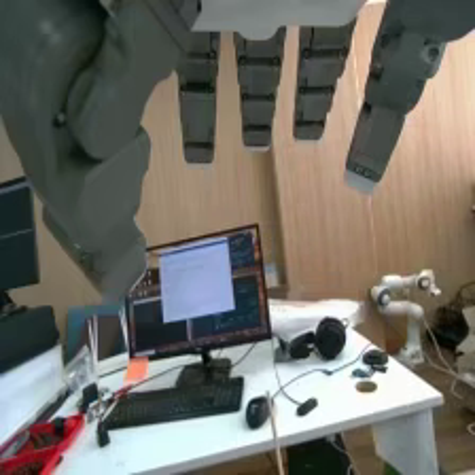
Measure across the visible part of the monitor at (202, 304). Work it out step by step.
Physical size ≈ 54.2 cm
Edge pixels: (125, 313), (266, 297)
Size in pixels = √((266 - 125)² + (313 - 297)²) = 142 px
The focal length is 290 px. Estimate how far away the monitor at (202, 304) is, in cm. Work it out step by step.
Distance = focal length × physical size / size in pixels = 290 × 54.2 / 142 = 110.7 cm
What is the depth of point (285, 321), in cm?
112.1
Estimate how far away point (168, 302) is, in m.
1.10
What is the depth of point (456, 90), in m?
2.82
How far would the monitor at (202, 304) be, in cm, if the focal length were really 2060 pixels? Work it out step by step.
Distance = focal length × physical size / size in pixels = 2060 × 54.2 / 142 = 786.3 cm
